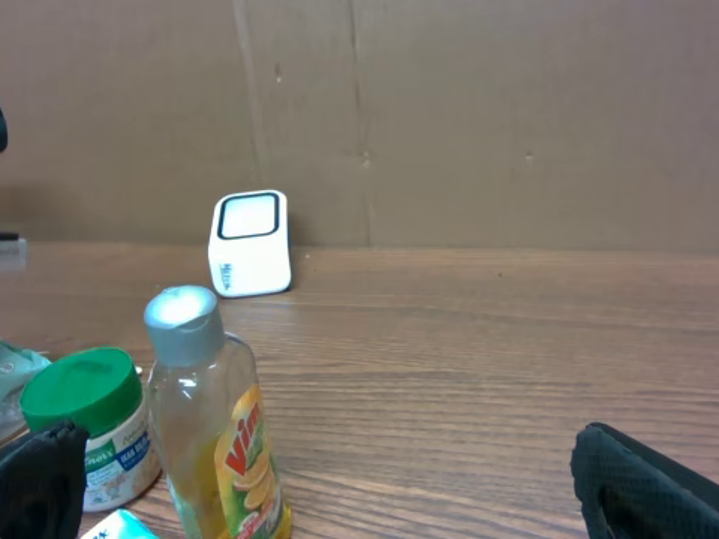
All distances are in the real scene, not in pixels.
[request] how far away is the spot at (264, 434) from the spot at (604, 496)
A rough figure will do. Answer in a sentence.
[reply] I get 18 cm.
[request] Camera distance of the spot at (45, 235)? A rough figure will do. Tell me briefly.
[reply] Somewhere near 83 cm.
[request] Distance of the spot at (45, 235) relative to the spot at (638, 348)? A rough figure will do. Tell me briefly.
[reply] Looks like 90 cm.
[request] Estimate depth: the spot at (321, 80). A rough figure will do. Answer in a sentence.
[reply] Its depth is about 58 cm.
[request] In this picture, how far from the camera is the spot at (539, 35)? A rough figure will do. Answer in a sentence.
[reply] Its depth is about 50 cm.
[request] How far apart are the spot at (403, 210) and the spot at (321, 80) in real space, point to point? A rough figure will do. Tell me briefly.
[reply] Around 19 cm, point to point.
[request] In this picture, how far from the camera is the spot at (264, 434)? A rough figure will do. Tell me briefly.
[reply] Maybe 24 cm.
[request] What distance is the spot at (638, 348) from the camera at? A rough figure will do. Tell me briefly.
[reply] Estimated at 41 cm.
